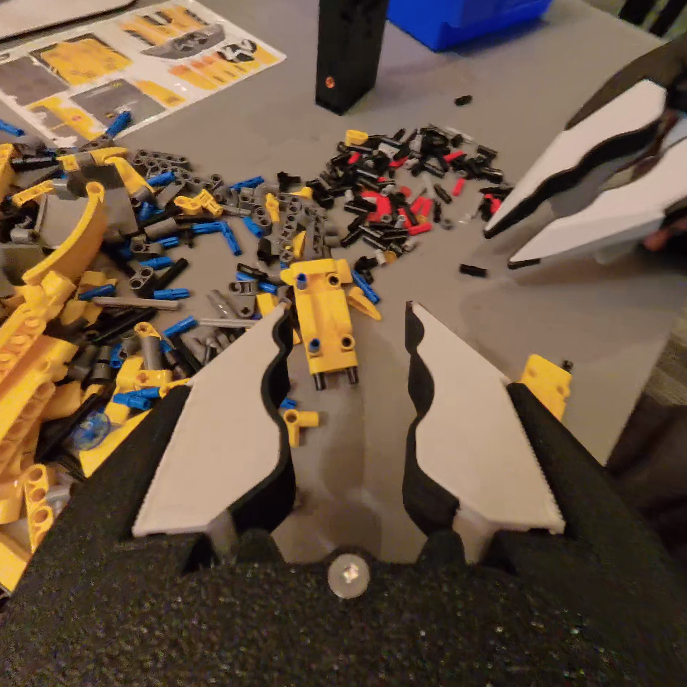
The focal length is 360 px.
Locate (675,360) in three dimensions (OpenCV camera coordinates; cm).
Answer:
(101.8, 5.3, 108.7)

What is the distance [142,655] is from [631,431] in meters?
0.330

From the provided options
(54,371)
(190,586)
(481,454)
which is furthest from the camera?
(54,371)

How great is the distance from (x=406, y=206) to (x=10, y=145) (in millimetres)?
238

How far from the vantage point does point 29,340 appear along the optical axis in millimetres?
143

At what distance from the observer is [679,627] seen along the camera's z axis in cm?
4.9

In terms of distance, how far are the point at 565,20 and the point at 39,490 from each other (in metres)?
0.619

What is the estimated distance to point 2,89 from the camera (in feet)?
0.835

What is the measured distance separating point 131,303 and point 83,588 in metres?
0.156

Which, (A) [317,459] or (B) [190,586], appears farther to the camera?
(A) [317,459]

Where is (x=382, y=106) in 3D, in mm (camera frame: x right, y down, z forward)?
(32, -191, 294)

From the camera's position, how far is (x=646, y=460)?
0.252 meters

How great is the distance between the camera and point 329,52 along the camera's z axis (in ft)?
0.821

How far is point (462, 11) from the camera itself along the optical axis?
30.1 centimetres

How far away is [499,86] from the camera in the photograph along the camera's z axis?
12.88 inches

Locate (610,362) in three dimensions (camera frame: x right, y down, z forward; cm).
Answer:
(15.3, 1.1, 20.4)

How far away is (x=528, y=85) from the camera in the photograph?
13.13 inches

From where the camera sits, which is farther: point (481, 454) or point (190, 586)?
point (481, 454)

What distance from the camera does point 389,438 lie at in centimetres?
17.2

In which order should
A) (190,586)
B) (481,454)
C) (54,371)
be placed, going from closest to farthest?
(190,586), (481,454), (54,371)

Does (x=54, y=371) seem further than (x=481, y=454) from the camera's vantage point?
Yes

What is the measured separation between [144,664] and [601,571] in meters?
0.065

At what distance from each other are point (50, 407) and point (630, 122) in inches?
11.71
